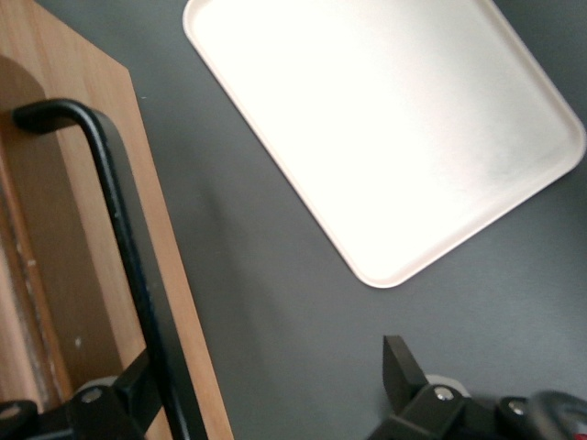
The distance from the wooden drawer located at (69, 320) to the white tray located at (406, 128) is 346 mm.
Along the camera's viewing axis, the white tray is 376 mm out.
